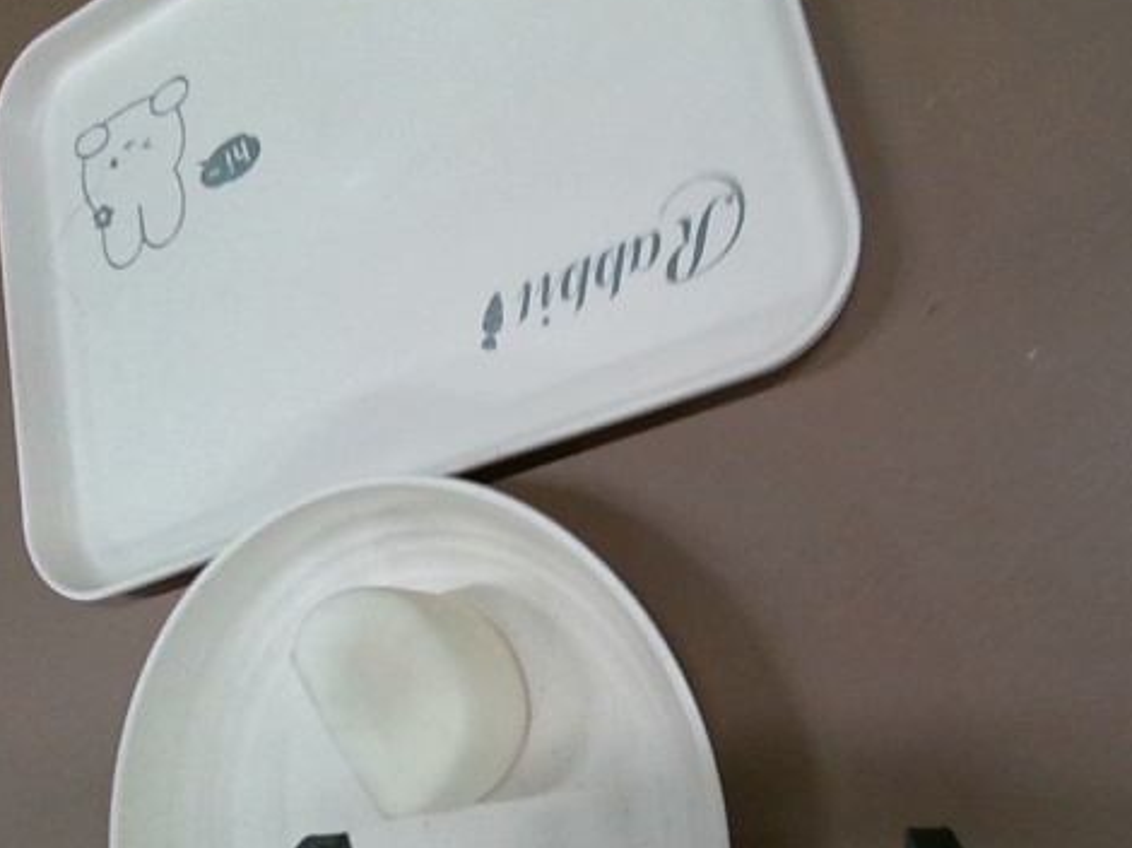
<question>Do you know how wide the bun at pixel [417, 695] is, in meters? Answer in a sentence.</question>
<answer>The real-world width of the bun at pixel [417, 695] is close to 0.048 m.</answer>
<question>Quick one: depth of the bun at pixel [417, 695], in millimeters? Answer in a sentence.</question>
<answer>The distance from the camera to the bun at pixel [417, 695] is 227 mm.</answer>
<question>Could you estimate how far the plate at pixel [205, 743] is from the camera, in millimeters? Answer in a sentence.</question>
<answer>The camera is separated from the plate at pixel [205, 743] by 285 mm.</answer>
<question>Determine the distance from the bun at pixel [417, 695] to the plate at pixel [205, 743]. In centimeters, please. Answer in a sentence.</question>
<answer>The plate at pixel [205, 743] lies at a distance from the bun at pixel [417, 695] of about 10.4 cm.</answer>
